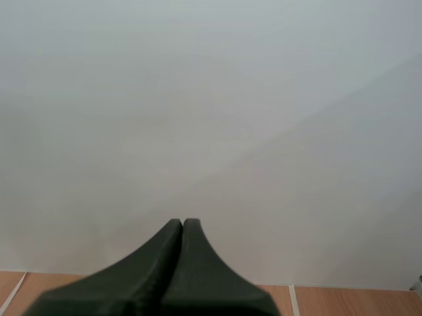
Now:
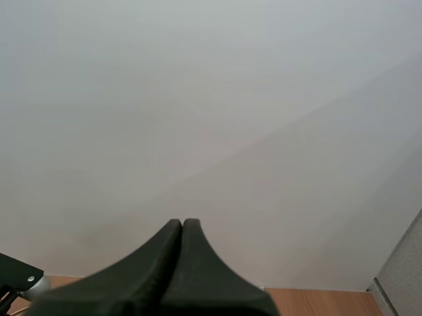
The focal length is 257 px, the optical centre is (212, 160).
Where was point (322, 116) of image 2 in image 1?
[359, 99]
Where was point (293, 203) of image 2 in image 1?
[326, 198]
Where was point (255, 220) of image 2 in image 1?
[283, 217]
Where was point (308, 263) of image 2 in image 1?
[342, 260]
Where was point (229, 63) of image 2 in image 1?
[249, 46]
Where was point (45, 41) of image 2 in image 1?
[48, 37]
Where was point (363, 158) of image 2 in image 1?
[408, 146]
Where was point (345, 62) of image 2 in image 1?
[387, 34]
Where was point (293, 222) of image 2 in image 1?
[326, 218]
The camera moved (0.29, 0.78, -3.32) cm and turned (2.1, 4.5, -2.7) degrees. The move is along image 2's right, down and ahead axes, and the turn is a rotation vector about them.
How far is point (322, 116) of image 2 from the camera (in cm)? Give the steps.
Match in image 1: (359, 99)
Lens distortion: small
Corrected for the turn = (359, 99) rotated by (-2.1, -4.5, 2.7) degrees = (335, 117)
Shift in x = 335 − 322 = 13 px
Pixels from centre = 335 − 212 = 123 px
Depth = (focal length × move right − pixels from centre × move ahead) ÷ shift = (257 × 0.29 − 123 × (-3.32)) ÷ 13 = (74.53 − (-408.36)) ÷ 13 = 482.89 ÷ 13 = 37.1 cm
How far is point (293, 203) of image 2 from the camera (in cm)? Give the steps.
Match in image 1: (326, 198)
Lens distortion: small
Corrected for the turn = (326, 198) rotated by (-2.1, -4.5, 2.7) degrees = (301, 211)
Shift in x = 301 − 293 = 8 px, too small to triangulate
Estimated depth ≈ 46.1 cm
